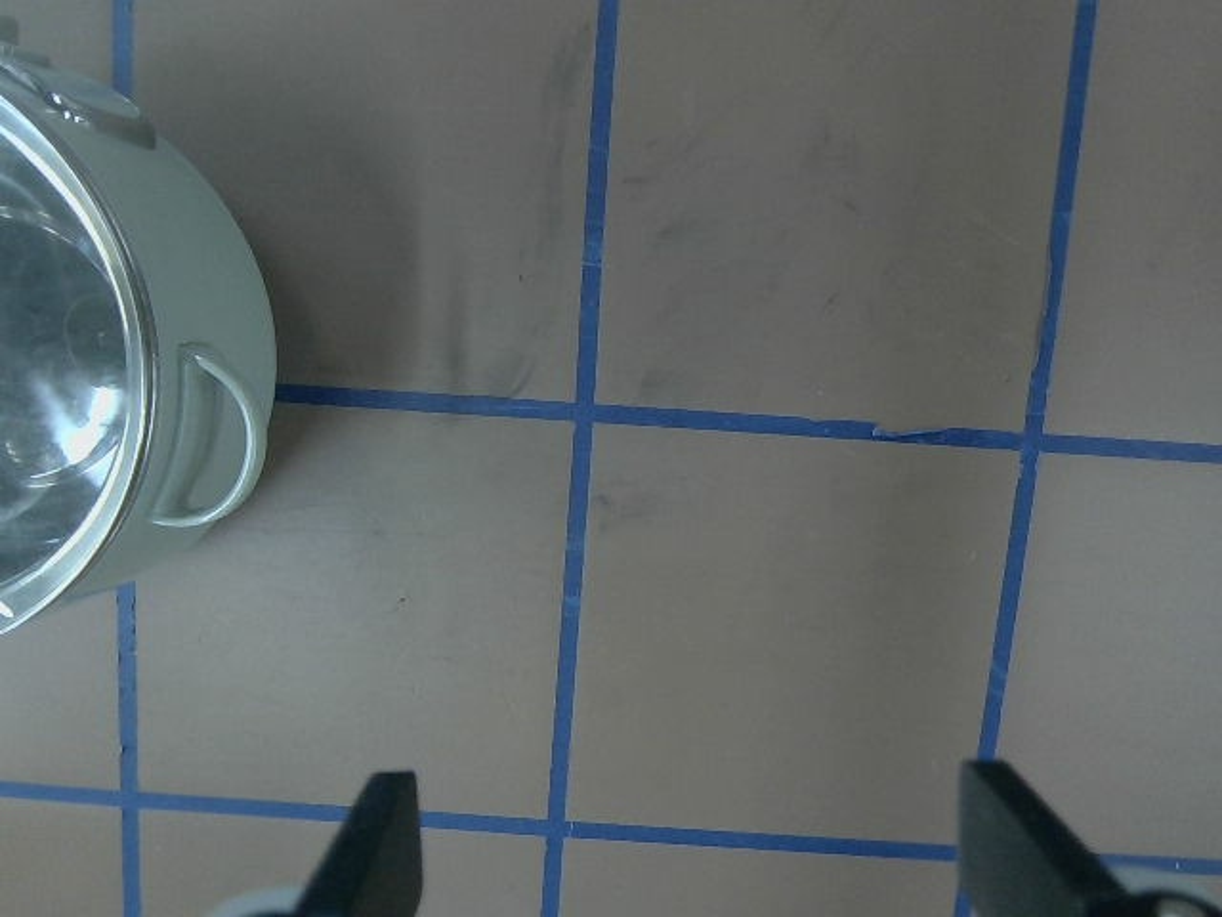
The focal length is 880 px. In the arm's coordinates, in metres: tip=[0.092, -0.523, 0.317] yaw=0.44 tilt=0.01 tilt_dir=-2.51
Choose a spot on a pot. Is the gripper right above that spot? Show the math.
Pot: pixel (182, 344)
Spot straight below the gripper: (648, 511)
Offset right in the image ≈ -0.194 m
Offset up in the image ≈ 0.088 m
Image right, in the arm's axes = (cos(yaw), sin(yaw)) = (cos(0.44), sin(0.44)) = (0.905, 0.426)
Image up, in the arm's axes = (-sin(yaw), cos(yaw)) = (-0.426, 0.905)
Move = offset right × image right + offset up × image up = -0.194 × (0.905, 0.426) + 0.088 × (-0.426, 0.905) = (-0.213, -0.003) m
Goal = tip + move = (0.092, -0.523) + (-0.213, -0.003) = (-0.121, -0.526) m
Distance to move = √((-0.213)² + (-0.003)²) = 0.213 m
Lined up (within 0.02 m)? 0.213 ≥ 0.02, so no
